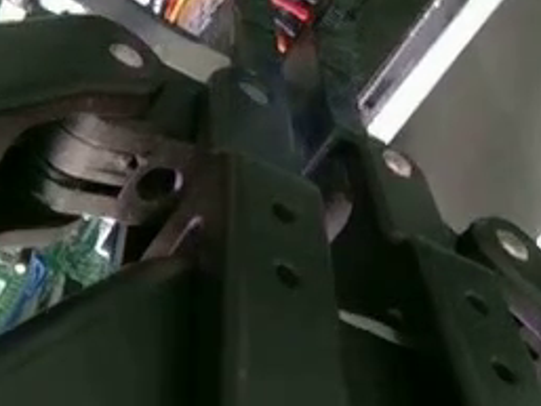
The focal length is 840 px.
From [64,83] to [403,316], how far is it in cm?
4.8

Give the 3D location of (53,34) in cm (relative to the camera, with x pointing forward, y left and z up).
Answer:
(10.5, 2.8, 2.2)

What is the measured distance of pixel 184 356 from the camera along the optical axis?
0.079 metres

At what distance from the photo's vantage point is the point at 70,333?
0.074 metres

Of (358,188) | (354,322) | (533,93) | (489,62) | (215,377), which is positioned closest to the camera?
(215,377)

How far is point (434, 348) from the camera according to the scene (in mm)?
89

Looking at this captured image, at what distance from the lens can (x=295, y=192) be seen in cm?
9.8

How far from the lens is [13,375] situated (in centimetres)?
6.8

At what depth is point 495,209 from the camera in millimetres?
232

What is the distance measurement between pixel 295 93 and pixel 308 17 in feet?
0.064

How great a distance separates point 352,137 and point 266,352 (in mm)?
61

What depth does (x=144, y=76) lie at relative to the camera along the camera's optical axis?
110mm

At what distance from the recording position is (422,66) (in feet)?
0.551

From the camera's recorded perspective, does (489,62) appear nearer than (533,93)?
No

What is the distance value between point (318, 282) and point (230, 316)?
0.013 metres

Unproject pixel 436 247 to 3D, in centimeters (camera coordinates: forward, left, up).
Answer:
(10.4, -2.0, -0.5)

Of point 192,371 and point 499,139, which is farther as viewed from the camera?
point 499,139

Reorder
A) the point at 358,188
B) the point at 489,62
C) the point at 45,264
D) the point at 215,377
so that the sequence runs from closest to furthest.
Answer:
1. the point at 215,377
2. the point at 358,188
3. the point at 489,62
4. the point at 45,264

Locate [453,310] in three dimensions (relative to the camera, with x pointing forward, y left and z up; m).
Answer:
(0.092, -0.019, -0.011)

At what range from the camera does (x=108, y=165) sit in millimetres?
109

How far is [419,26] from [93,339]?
0.111m
